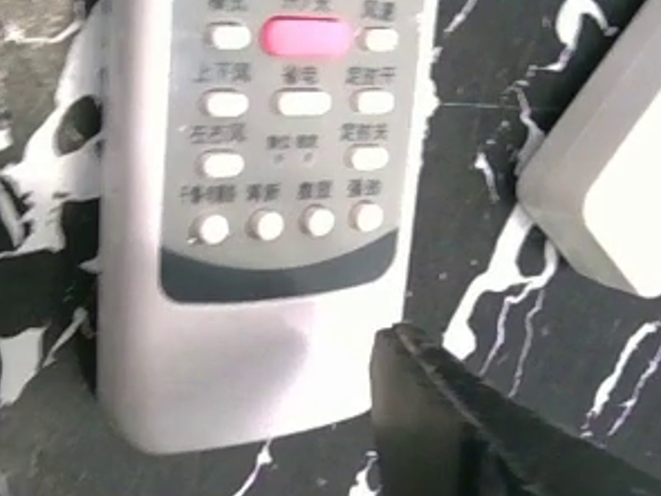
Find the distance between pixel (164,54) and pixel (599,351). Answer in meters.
Estimated: 0.140 m.
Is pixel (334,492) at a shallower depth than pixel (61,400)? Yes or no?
no
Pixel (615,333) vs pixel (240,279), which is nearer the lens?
Looks like pixel (240,279).
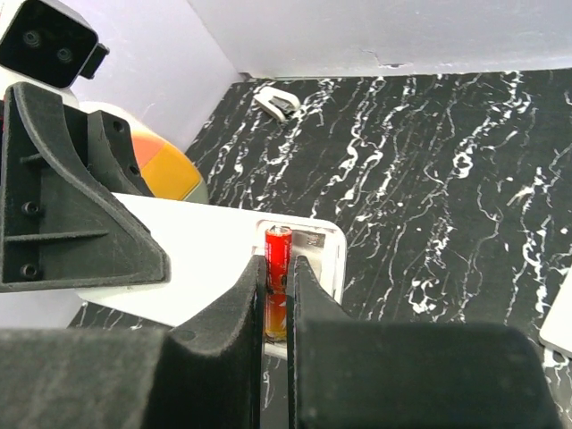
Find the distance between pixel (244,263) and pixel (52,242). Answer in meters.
Estimated: 0.097 m.
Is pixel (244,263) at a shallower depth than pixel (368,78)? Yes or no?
yes
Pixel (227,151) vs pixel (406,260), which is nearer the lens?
Looks like pixel (406,260).
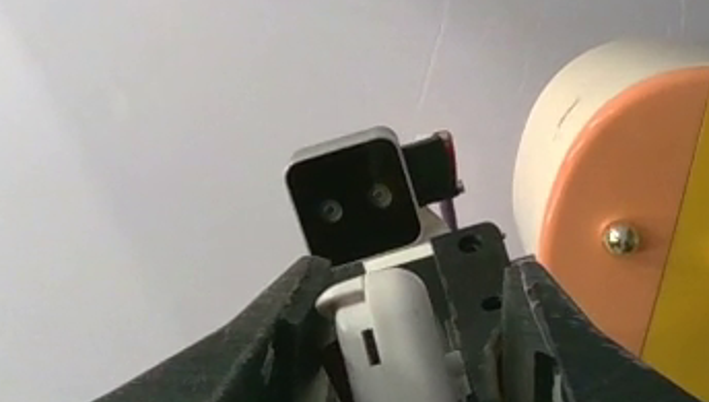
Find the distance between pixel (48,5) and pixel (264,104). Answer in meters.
Estimated: 0.191 m.
